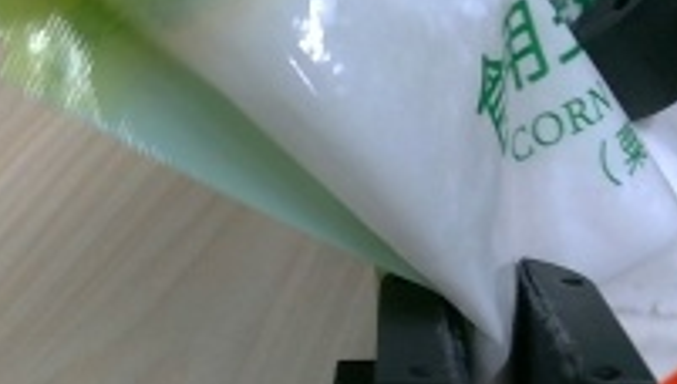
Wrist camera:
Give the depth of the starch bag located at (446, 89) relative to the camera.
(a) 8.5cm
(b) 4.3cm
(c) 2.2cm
a
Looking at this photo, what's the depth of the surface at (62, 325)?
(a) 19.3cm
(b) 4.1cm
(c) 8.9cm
a
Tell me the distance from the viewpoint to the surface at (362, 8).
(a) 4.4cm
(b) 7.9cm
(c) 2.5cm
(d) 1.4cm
b
